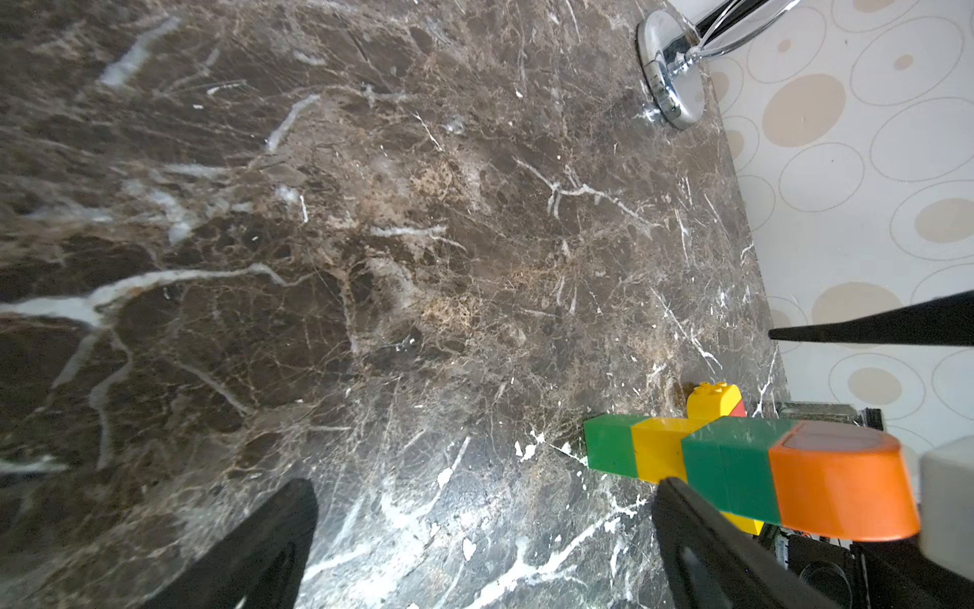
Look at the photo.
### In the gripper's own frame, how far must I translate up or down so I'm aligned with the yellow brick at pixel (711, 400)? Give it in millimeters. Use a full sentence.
The TCP, moving up or down in the gripper's own frame to center on the yellow brick at pixel (711, 400), needs to go 147mm down.

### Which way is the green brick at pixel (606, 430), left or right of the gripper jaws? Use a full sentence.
For alignment with the green brick at pixel (606, 430), the direction of travel is right.

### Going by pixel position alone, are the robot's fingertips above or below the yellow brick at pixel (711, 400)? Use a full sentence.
The robot's fingertips appear below the yellow brick at pixel (711, 400) in the frame.

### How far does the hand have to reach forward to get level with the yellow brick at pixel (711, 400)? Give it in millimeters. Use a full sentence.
Ignoring sideways offset, the yellow brick at pixel (711, 400) is ahead of the fingertips along the gripper's pointing direction by 202mm.

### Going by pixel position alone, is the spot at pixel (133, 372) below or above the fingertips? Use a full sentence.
In the photo, the spot at pixel (133, 372) is above the fingertips.

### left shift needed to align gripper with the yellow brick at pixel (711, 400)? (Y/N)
N

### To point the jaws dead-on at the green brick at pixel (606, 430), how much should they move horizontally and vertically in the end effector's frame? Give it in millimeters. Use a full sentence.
The in-plane displacement from the gripper axis to the green brick at pixel (606, 430) amounts to 85mm right and 88mm down.

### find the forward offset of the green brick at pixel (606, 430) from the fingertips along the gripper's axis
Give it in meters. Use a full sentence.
The fingertips would draw level with the green brick at pixel (606, 430) after a forward move of 0.108m.

